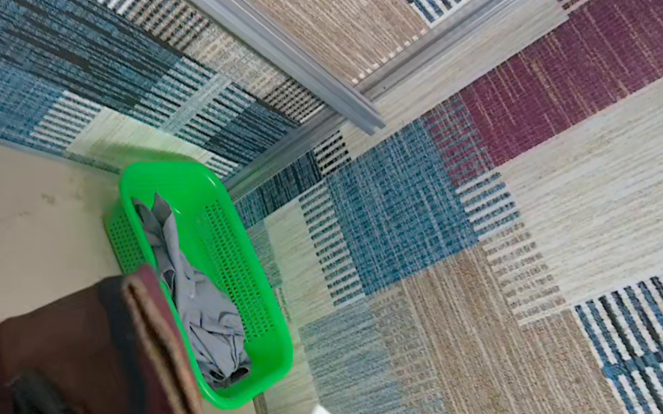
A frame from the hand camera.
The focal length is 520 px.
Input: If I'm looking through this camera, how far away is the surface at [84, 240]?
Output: 72.6cm
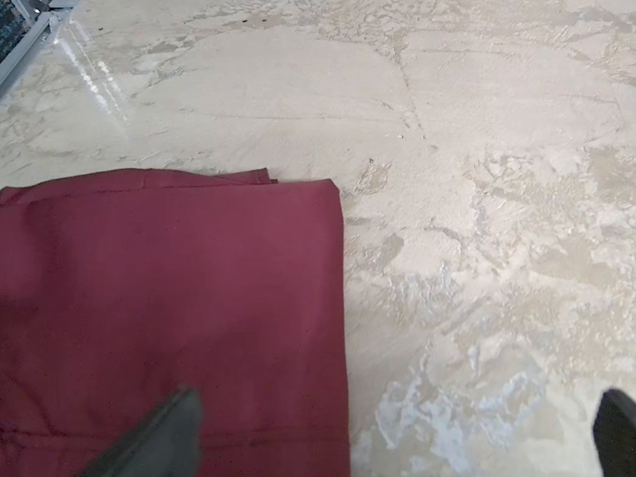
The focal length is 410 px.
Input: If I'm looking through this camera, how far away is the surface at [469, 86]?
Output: 25.0cm
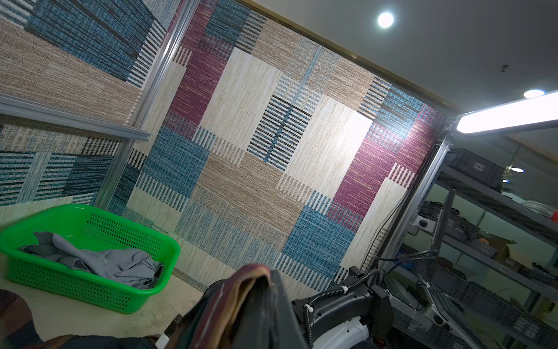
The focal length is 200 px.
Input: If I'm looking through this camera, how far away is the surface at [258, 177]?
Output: 72.5cm
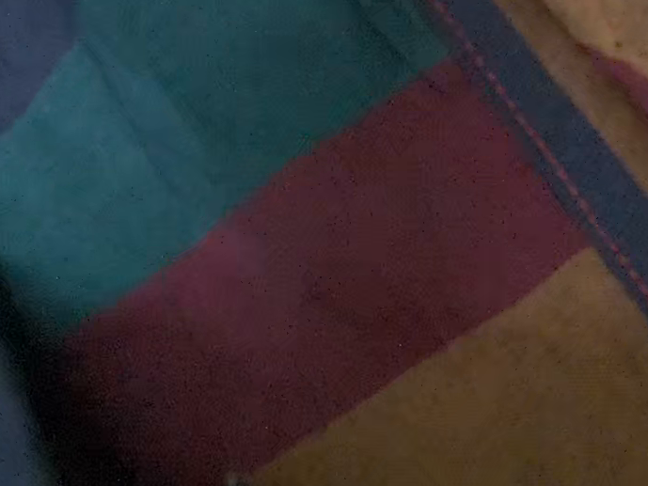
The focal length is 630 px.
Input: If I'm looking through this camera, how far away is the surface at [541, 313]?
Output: 10.3cm
